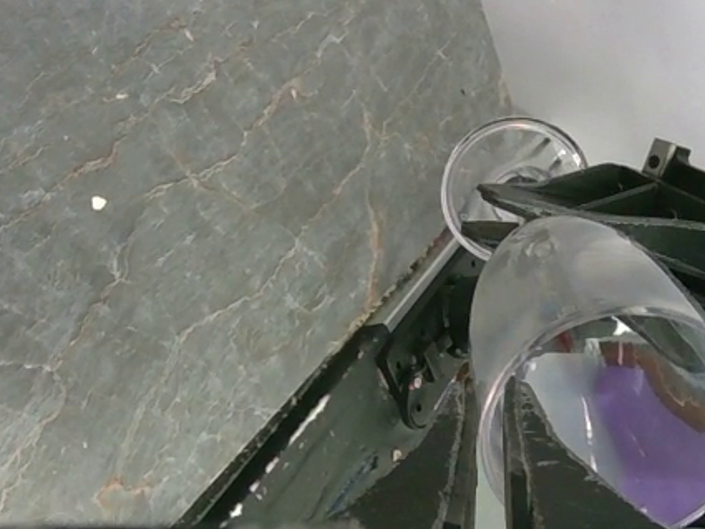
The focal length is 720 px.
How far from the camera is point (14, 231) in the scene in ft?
1.090

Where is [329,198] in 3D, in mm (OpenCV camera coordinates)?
(-13, -43, 491)

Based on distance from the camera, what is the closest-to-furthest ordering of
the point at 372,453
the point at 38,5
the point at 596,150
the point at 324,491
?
the point at 38,5
the point at 324,491
the point at 372,453
the point at 596,150

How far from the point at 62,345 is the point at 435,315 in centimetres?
28.7

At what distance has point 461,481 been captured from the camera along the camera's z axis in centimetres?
9.1

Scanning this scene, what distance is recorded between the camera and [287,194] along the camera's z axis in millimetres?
459

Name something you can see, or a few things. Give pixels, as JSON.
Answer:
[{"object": "glass", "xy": [511, 169]}]

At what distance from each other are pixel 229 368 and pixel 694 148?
54.2 cm

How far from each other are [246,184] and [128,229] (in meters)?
0.082

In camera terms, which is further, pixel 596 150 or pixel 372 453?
pixel 596 150

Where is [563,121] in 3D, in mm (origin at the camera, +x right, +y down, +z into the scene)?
(230, -157, 765)

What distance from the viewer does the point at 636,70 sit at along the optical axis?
0.697 meters

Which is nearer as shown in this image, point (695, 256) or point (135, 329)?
point (695, 256)

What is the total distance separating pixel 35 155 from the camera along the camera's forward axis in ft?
1.127

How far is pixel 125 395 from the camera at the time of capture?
1.190ft

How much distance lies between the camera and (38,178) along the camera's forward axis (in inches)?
13.50

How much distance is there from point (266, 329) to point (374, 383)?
0.104m

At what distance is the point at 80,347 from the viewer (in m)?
0.348
